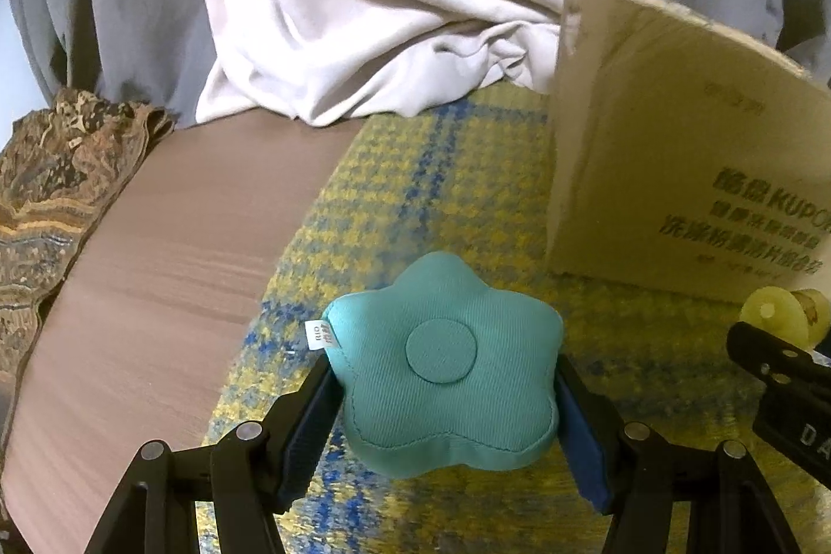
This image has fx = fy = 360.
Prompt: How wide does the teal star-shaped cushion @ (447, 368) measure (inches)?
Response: I'd say 2.6 in.

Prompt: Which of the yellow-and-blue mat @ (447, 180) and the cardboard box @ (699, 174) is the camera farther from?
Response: The yellow-and-blue mat, I'd say.

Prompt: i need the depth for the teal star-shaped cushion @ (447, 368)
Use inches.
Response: Around 3.9 in.

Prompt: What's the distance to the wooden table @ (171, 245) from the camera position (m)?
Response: 0.234 m.

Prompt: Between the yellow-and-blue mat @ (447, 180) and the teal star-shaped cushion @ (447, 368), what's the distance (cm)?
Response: Close to 18.8 cm.

